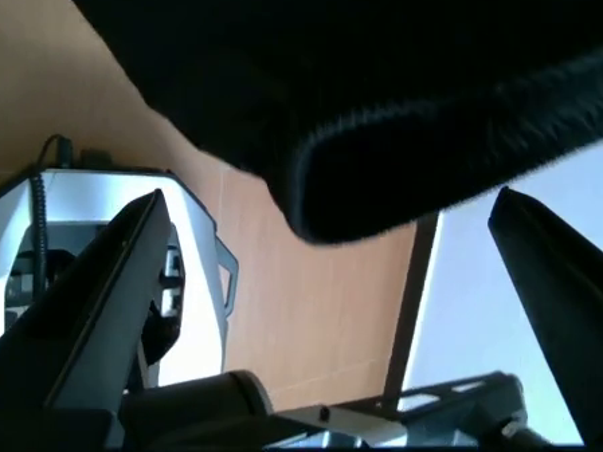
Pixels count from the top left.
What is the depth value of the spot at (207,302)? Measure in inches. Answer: 39.8 in
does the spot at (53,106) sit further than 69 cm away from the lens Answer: yes
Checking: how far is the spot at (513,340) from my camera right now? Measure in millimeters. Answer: 1407 mm
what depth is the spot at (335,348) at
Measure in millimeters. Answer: 1676 mm
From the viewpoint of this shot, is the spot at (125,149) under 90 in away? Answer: yes
